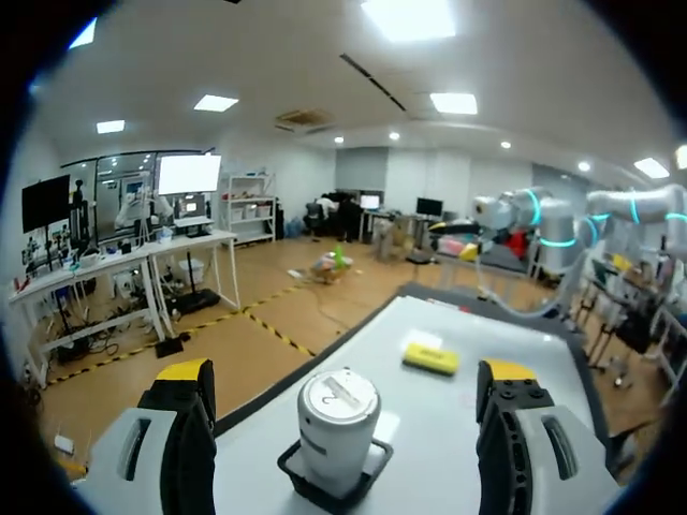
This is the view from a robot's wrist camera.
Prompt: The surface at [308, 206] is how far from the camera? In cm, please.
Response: 531.9 centimeters.

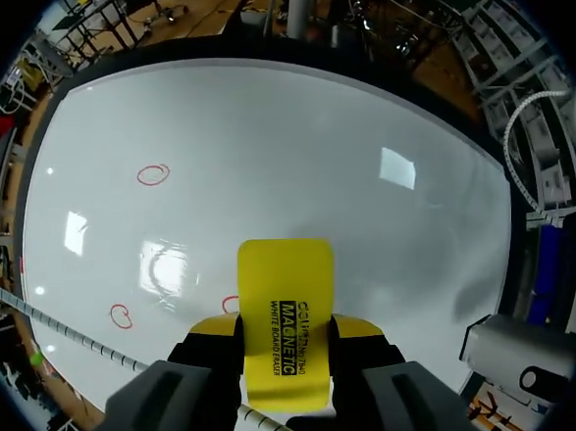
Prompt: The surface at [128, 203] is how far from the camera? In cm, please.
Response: 16.2 centimeters.

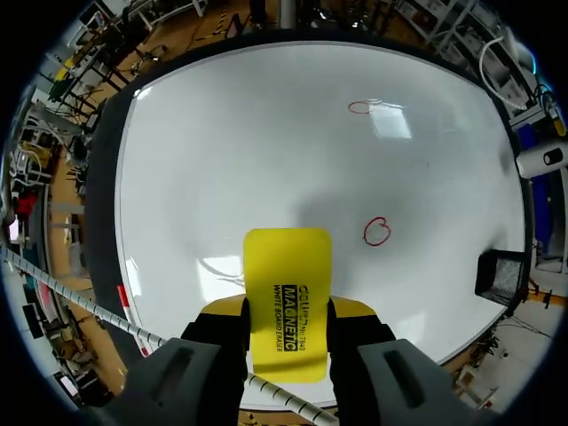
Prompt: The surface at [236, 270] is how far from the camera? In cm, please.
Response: 18.9 centimeters.

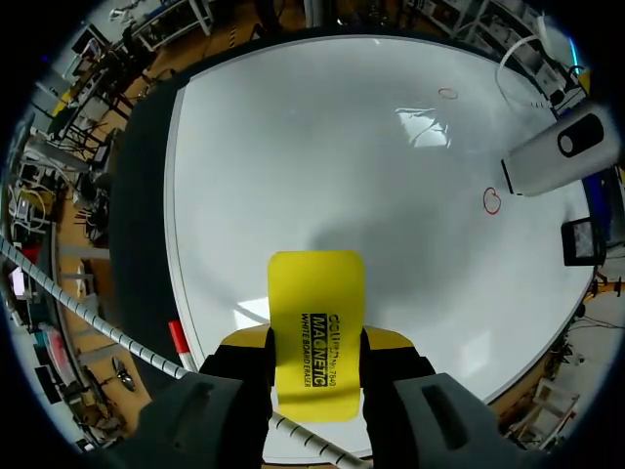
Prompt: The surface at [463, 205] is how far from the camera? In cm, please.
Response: 16.9 centimeters.

